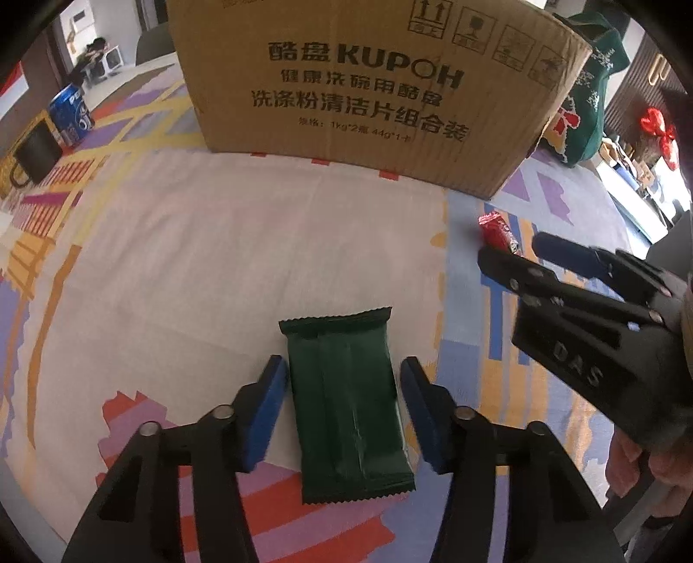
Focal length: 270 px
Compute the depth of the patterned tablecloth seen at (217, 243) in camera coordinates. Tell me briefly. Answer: 5.8 inches or so.
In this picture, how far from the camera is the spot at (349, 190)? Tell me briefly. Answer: It's 6.6 inches away.
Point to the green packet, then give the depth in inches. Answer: (347, 407), 4.3 inches
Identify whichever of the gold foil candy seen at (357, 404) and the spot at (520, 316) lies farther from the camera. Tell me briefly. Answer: I don't see a gold foil candy.
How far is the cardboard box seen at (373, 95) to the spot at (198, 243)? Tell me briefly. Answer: Looks like 5.4 inches.
